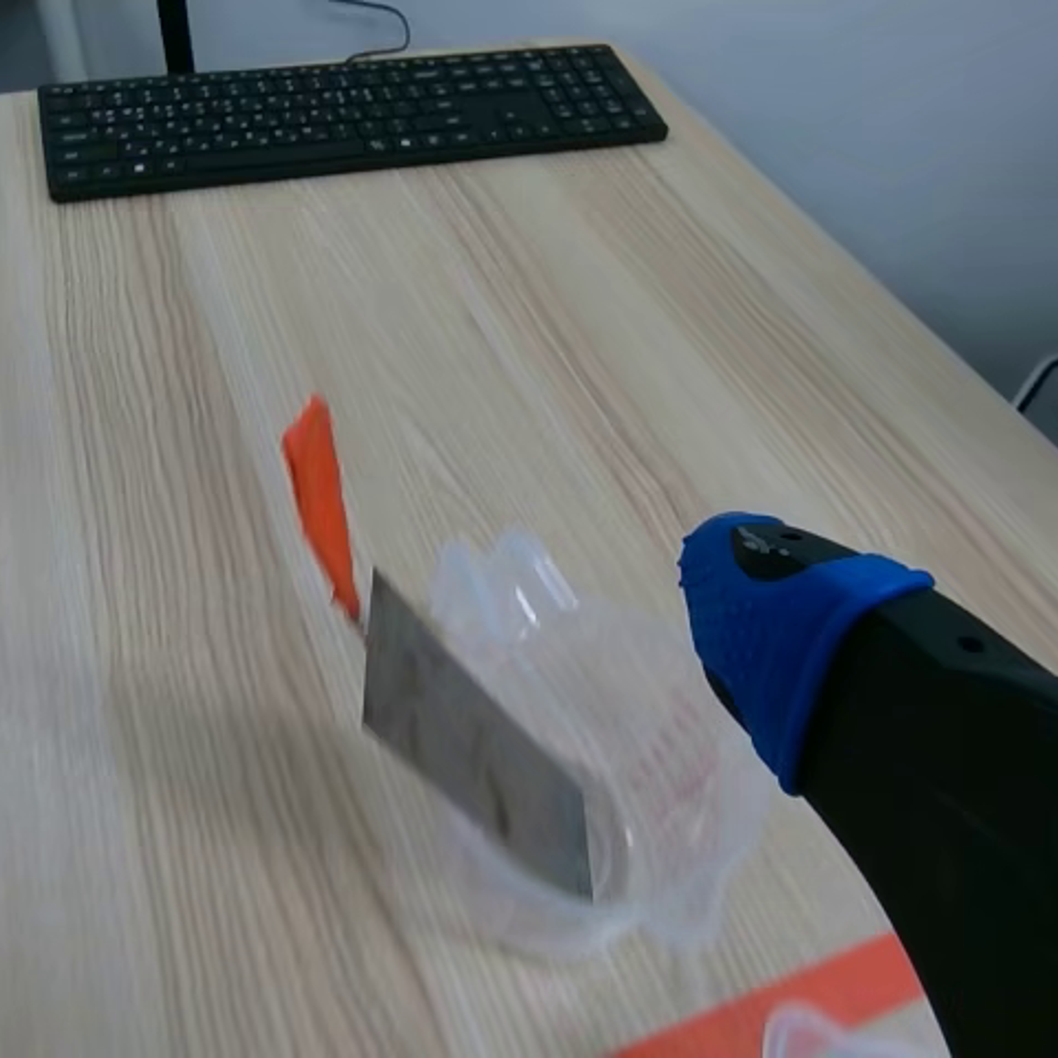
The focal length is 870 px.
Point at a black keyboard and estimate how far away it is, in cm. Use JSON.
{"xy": [250, 126], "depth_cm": 56.5}
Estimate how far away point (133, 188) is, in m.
0.528
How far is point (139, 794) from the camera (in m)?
0.310
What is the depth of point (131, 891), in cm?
29.0
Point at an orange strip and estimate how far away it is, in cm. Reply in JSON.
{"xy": [862, 981], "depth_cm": 28.5}
